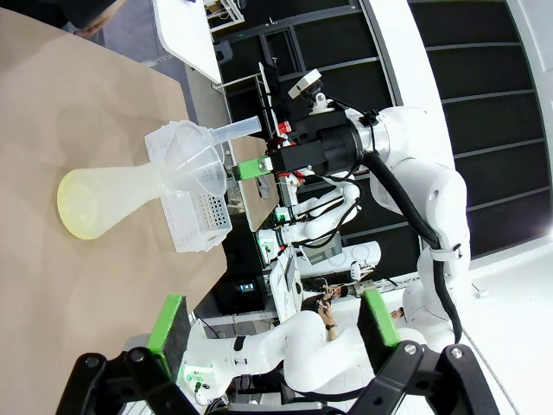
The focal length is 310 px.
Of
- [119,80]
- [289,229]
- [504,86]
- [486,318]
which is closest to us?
[119,80]

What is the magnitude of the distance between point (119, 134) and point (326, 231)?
4.930 ft

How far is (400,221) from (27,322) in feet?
15.827

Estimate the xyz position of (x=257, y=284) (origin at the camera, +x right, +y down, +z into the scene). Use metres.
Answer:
(-0.167, 0.638, 2.778)

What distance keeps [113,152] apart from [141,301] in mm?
271

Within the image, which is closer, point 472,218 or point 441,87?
point 441,87

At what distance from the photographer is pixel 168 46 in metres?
0.854

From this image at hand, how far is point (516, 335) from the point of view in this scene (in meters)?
2.723

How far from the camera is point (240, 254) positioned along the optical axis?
1.972 meters

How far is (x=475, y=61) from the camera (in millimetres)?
3747

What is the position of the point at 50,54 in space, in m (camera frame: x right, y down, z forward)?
(-0.354, -0.249, 0.354)

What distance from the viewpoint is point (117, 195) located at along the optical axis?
1.144 feet

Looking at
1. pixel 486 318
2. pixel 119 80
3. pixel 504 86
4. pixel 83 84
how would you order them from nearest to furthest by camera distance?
pixel 83 84
pixel 119 80
pixel 486 318
pixel 504 86

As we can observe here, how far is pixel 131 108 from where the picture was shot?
0.590m

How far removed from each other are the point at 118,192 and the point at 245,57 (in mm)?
5057

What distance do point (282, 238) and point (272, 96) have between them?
9.495 ft

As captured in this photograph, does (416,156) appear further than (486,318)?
No

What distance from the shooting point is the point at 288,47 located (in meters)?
4.593

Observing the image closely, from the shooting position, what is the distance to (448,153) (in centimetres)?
413.2

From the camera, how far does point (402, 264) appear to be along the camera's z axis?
4.697 m

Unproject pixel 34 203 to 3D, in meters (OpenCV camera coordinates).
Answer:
(-0.306, -0.012, 0.315)

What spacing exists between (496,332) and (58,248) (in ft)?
13.725

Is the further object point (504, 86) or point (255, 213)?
point (504, 86)
